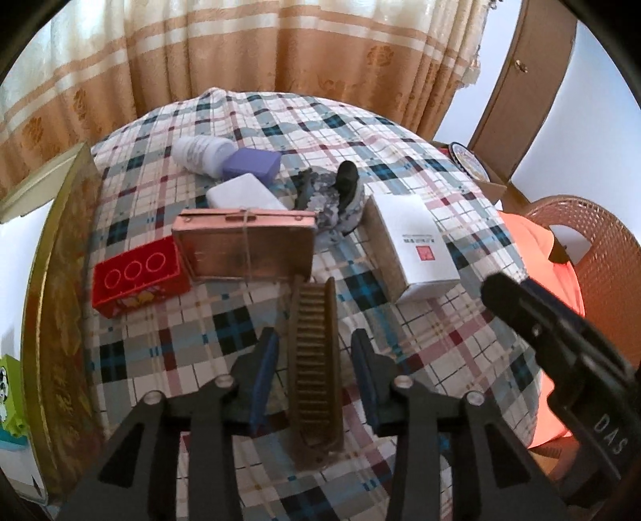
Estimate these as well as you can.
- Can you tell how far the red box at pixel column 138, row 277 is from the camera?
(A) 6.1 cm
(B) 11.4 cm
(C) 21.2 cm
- (B)
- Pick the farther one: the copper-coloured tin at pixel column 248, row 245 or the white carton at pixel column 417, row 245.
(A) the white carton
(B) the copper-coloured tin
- (A)
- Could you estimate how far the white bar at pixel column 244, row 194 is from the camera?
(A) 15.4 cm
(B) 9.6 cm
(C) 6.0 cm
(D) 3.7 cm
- (A)
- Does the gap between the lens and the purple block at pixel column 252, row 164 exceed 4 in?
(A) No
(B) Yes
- (B)
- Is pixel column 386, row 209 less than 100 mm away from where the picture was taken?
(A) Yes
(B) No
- (B)
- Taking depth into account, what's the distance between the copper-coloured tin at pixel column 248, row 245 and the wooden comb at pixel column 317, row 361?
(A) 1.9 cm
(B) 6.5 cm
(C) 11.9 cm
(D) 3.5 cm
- (B)
